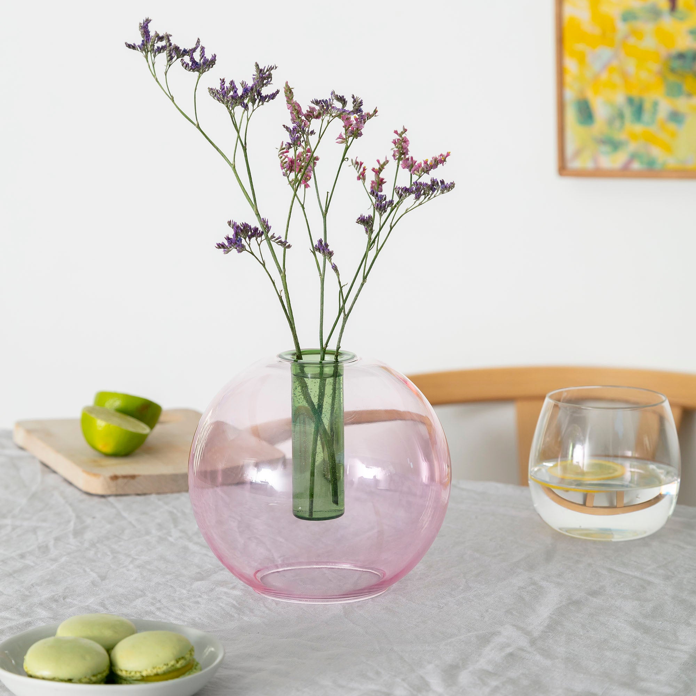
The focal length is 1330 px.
<question>Which one is closer to the lens, the round glass vase seen at <320, 477> or the green macaron seen at <153, 657>, in this image?</question>
<answer>the green macaron</answer>
<question>Tell me how far into the scene the green glass tube sits, measured from the camera. Use meters.</question>
<answer>0.811 m</answer>
<question>distance from camera to the drinking glass seen at <605, 463>? Use meters.</question>
<answer>0.931 m</answer>
<question>Teleop here, how wide is the round glass vase seen at <320, 477> so I can set the jaws? Use meters.</question>
<answer>0.163 m</answer>
<question>Please work out how wide the drinking glass seen at <605, 463> is. Use meters.</question>
<answer>0.106 m</answer>
<question>What is the maximum extent of the green macaron seen at <153, 657>? Use meters.</question>
<answer>0.043 m</answer>
<question>Okay, and how long is the green glass tube? Use meters.</question>
<answer>0.103 m</answer>
